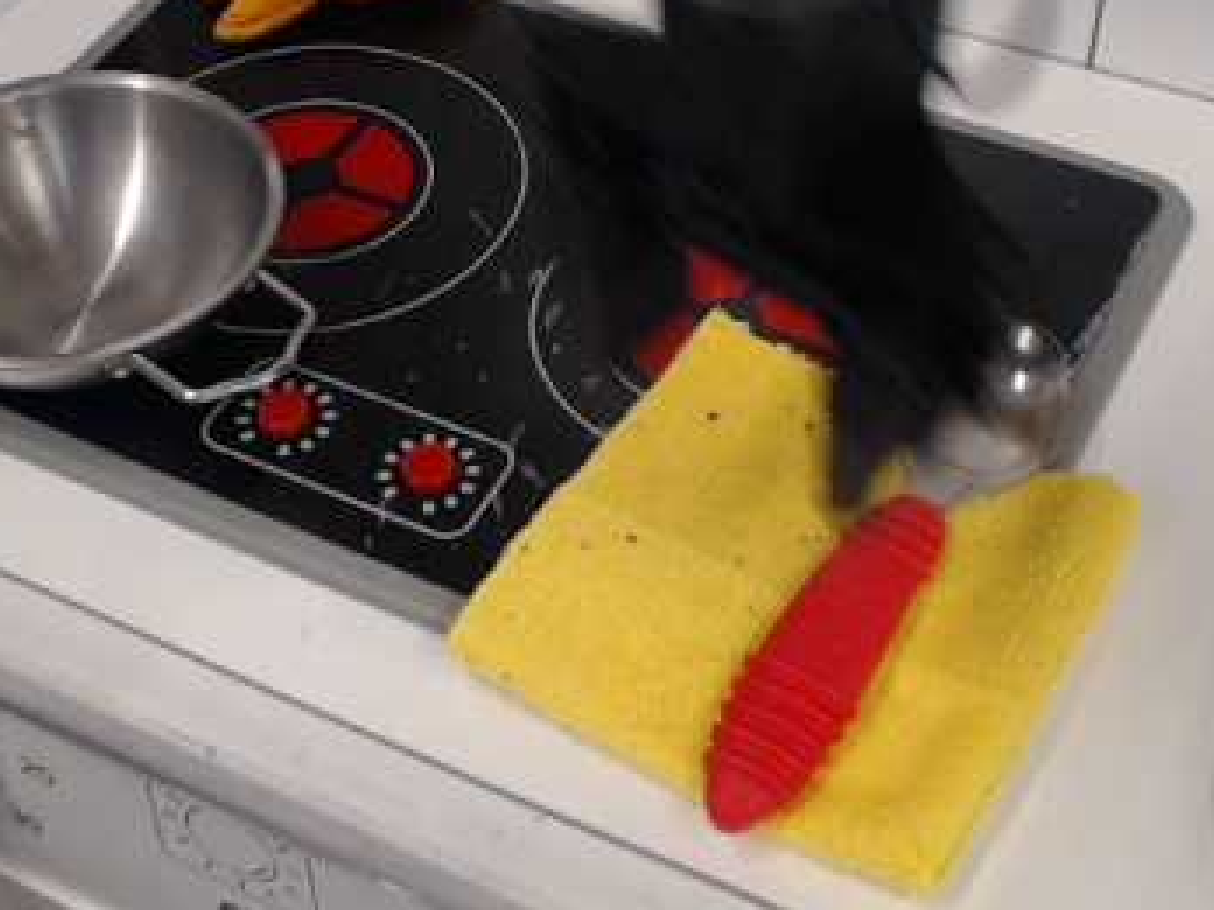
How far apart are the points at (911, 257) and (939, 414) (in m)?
0.054
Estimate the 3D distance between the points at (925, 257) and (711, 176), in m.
0.039
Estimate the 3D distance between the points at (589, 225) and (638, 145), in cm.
1.7
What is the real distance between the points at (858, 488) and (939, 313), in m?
0.041
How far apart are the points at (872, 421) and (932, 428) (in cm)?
3.3
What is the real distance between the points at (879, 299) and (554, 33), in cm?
7.9
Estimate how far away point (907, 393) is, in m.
0.356
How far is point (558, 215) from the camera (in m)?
0.388
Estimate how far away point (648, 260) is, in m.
0.408
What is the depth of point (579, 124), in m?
0.383
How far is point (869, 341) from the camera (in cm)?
34.8
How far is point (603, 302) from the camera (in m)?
0.402
